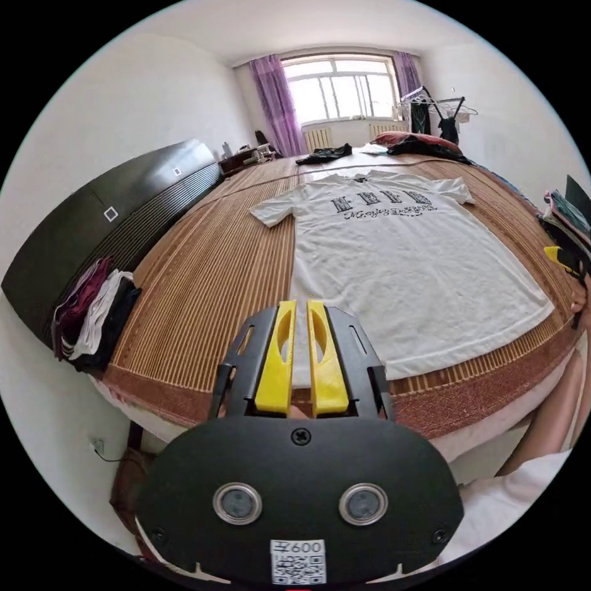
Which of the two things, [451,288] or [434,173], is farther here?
[434,173]

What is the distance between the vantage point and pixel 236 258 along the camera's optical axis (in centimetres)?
69.1

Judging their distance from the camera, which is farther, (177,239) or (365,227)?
(177,239)

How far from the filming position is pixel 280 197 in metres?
1.001

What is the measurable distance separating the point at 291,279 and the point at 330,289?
13.2 centimetres

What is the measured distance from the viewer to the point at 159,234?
4.898 ft

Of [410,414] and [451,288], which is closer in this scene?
[410,414]

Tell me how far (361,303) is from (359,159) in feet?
5.397

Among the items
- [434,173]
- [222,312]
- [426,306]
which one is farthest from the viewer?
[434,173]

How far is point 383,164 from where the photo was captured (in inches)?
44.19

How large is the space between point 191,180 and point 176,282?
2.179 m

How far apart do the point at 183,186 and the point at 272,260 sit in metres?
2.243

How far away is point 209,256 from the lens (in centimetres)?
77.0

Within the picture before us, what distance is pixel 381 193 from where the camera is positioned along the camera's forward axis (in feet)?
2.593

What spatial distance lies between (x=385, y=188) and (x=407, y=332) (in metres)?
0.868

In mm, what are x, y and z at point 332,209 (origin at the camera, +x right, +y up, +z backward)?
(170, 397, -762)

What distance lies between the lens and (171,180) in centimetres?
163.0

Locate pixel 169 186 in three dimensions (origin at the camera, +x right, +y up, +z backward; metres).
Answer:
(-1.520, 1.323, -1.602)

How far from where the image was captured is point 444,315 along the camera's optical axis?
1.112 ft

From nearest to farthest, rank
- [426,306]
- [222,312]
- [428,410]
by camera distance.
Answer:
[428,410] < [426,306] < [222,312]

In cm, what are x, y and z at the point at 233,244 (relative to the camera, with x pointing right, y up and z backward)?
(-28.8, 23.6, -77.8)

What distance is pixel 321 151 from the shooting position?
1.703 meters

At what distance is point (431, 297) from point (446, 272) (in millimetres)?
128
